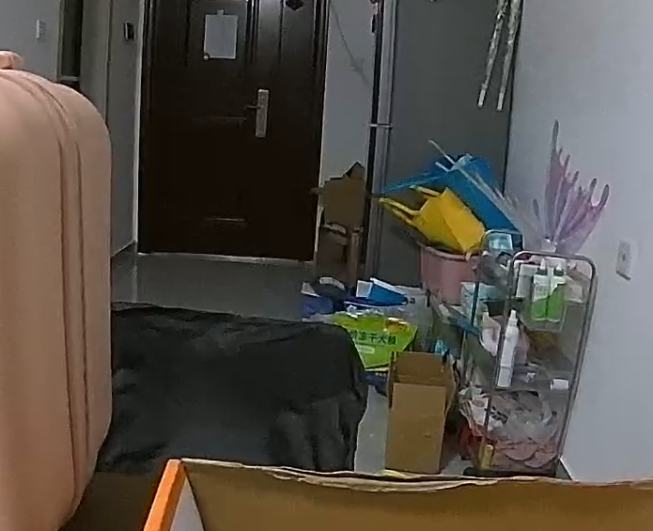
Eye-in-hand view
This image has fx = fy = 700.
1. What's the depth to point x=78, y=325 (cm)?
31.3
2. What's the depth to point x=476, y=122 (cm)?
282.5
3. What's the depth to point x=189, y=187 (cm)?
462.9
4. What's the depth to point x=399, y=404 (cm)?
197.8
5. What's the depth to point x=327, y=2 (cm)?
439.1
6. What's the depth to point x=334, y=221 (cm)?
434.1
